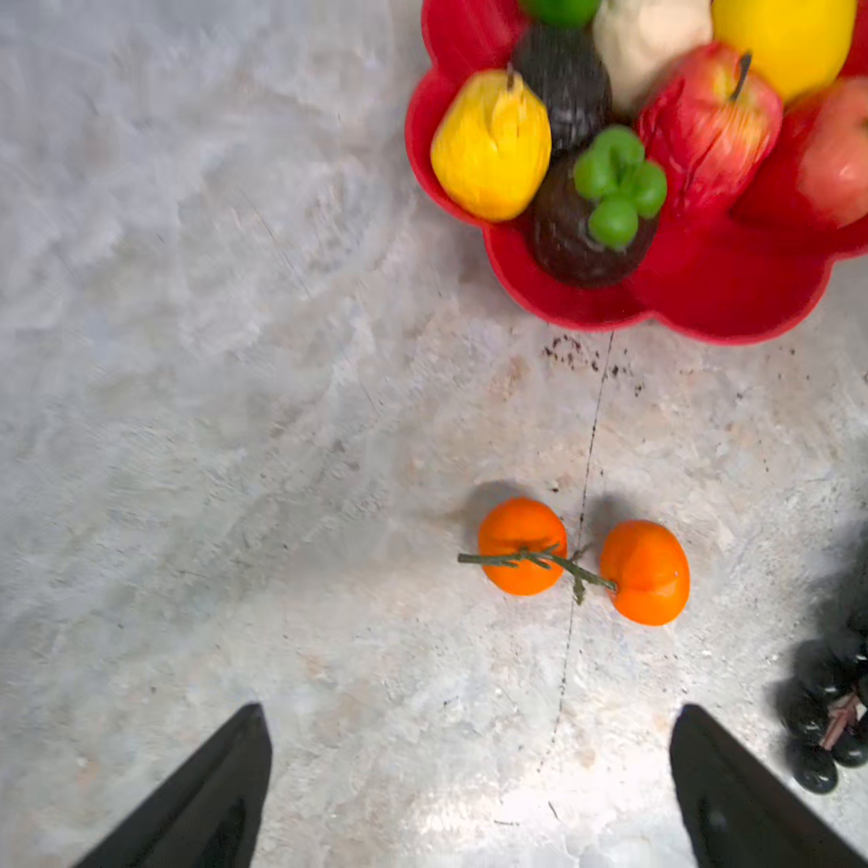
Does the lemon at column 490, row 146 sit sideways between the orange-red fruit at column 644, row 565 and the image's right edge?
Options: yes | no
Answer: no
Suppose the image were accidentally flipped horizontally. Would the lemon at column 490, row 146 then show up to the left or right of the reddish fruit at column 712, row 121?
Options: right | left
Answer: right
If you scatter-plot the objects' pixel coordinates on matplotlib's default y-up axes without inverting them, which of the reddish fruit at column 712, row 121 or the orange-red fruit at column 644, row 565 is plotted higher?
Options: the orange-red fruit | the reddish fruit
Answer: the orange-red fruit
